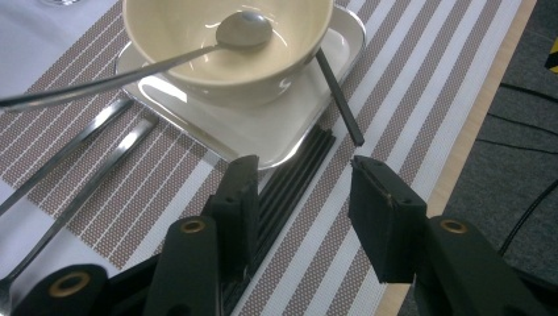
| camera depth of the small tray located at (277, 136) (cm) | 21 |
| depth reading for the spoon located at (179, 61) (cm) | 15 |
| the black chopsticks located at (290, 178) camera distance (cm) | 20 |
| depth at the point at (205, 116) (cm) | 22 |
